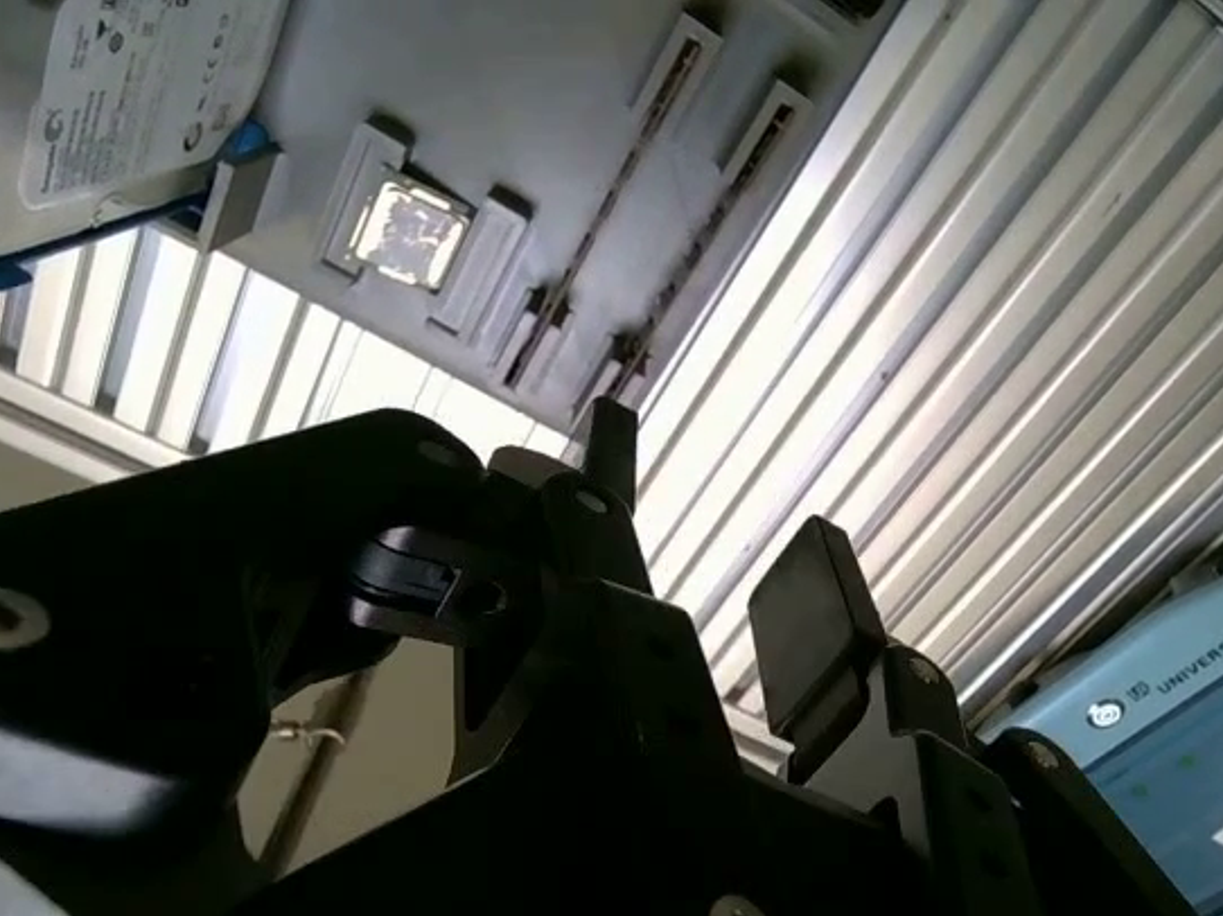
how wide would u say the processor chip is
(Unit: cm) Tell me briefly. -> Something like 3.4 cm.
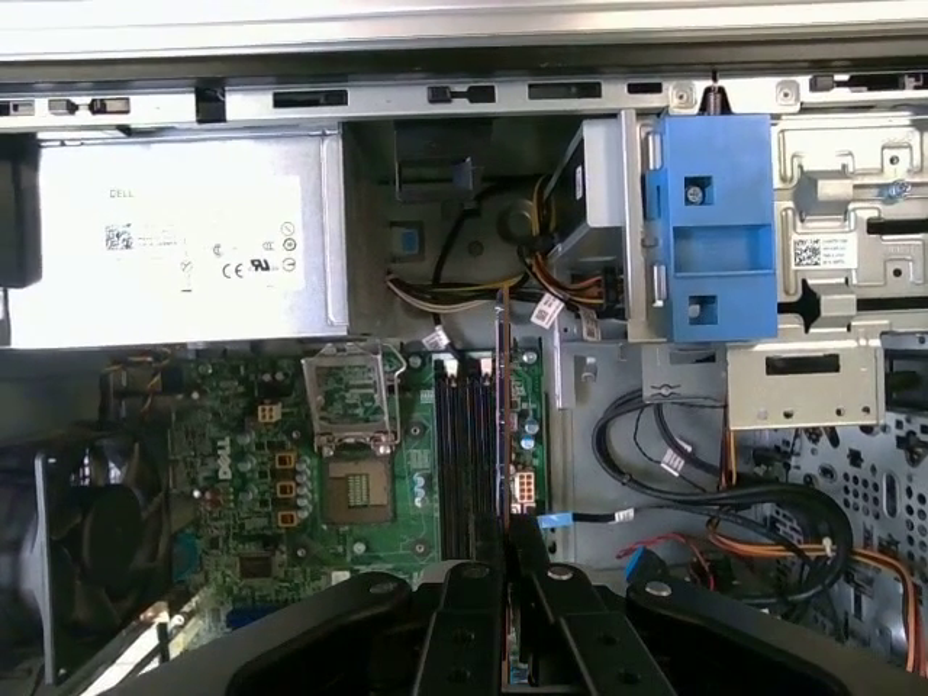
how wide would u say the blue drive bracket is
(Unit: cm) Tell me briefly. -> Something like 4.3 cm.
